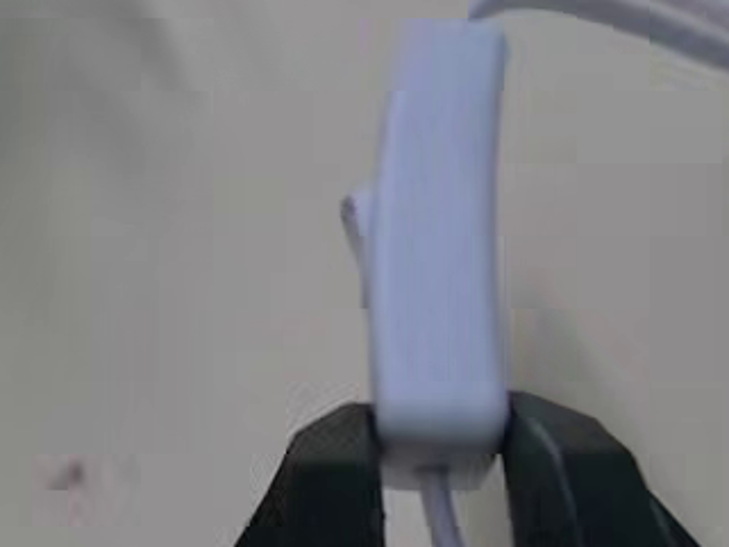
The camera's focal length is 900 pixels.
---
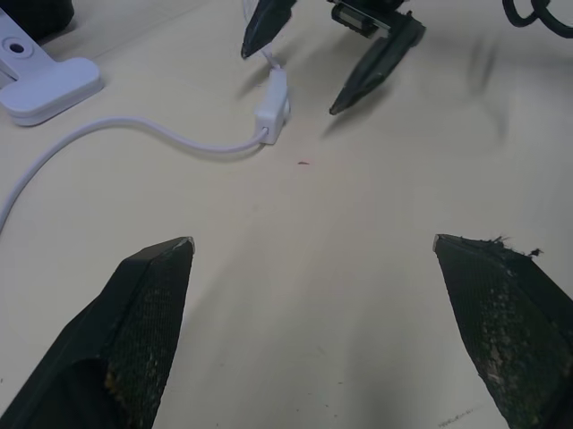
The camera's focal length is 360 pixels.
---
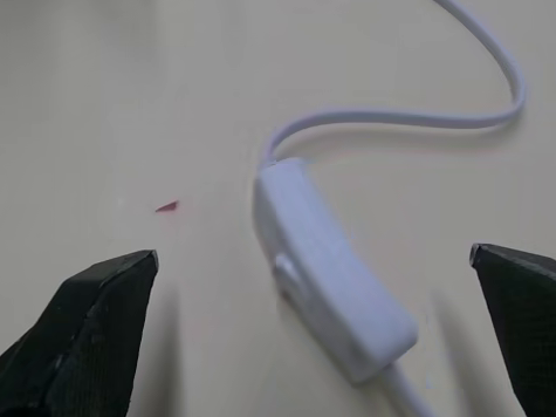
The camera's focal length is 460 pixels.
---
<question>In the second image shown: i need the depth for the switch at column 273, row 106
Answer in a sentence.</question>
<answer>It's about 22.6 cm away.</answer>
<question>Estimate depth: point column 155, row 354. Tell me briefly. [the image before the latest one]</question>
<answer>Roughly 7.3 cm.</answer>
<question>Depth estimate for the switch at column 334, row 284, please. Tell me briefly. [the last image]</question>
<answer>10.9 cm.</answer>
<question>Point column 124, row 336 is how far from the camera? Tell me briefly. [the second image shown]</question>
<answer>Roughly 6.2 cm from the viewpoint.</answer>
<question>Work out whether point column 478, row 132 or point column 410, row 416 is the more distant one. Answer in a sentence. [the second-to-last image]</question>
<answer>Point column 478, row 132 is farther.</answer>
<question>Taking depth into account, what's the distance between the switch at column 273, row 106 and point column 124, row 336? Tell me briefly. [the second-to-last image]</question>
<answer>roughly 18.9 cm</answer>
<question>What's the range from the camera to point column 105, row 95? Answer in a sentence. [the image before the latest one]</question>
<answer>It's about 26.9 cm away.</answer>
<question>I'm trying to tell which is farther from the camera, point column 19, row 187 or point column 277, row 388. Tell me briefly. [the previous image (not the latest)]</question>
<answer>Point column 19, row 187, by depth.</answer>
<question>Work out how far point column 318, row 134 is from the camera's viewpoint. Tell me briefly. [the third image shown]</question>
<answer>About 16.3 cm from the camera.</answer>
